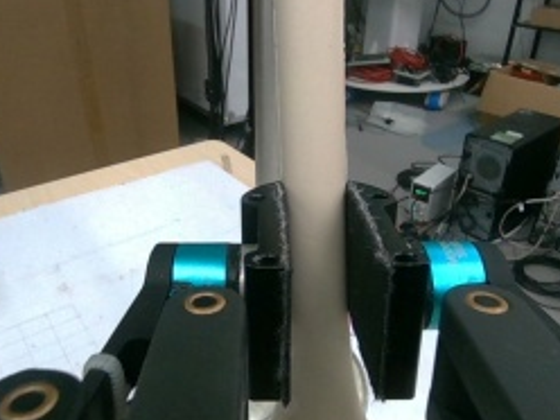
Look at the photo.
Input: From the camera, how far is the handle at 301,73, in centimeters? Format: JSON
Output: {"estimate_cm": 9.5}
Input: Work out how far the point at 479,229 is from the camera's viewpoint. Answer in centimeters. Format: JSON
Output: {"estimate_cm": 170.4}
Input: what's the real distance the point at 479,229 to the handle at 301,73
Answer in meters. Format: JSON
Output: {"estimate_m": 1.749}
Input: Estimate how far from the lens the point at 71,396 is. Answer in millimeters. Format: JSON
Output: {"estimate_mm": 52}
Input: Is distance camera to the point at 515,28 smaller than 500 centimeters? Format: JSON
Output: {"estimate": true}
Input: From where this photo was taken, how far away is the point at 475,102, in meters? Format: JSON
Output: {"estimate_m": 3.045}
